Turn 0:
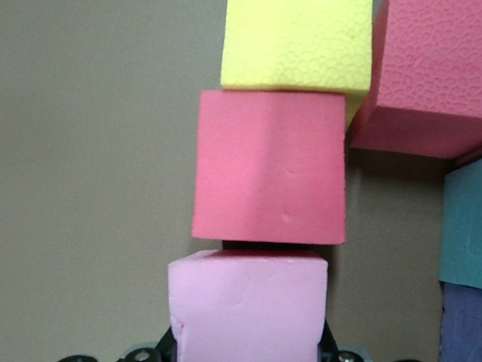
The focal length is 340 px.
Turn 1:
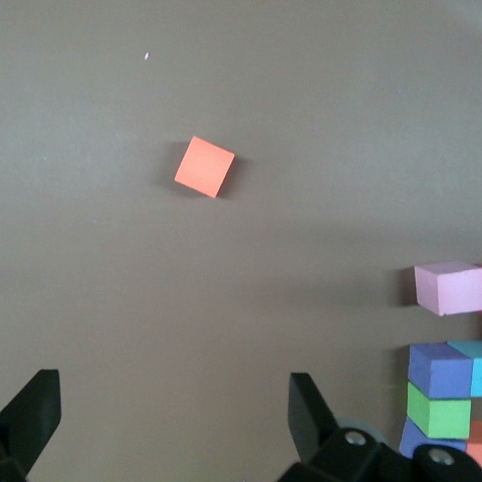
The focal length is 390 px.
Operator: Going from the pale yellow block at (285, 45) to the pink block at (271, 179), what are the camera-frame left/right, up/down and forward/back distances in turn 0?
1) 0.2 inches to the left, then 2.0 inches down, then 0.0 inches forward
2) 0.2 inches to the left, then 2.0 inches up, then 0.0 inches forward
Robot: 1) 0.2 inches to the left, then 2.0 inches down, then 0.0 inches forward
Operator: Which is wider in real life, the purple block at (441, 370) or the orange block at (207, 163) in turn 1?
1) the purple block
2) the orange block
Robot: 1) the purple block
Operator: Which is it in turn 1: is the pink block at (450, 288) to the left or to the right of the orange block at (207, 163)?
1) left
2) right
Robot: 2) right
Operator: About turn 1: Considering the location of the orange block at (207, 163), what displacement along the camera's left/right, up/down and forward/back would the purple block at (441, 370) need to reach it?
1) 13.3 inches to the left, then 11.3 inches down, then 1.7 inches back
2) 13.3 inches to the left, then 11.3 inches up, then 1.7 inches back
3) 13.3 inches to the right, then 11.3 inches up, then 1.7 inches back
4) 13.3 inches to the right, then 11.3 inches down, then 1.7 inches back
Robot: 2) 13.3 inches to the left, then 11.3 inches up, then 1.7 inches back
